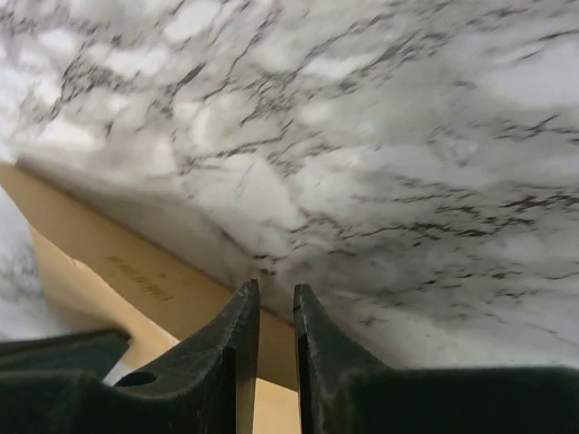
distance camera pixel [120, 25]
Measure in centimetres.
Looks like 15.1 cm.
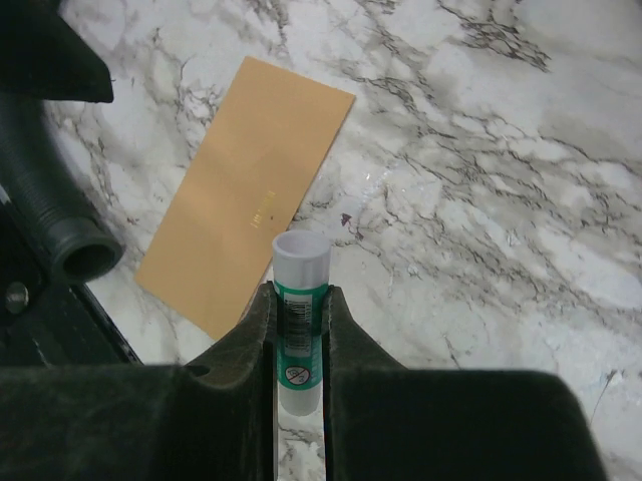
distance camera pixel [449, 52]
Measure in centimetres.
Looks like 28.6 cm.
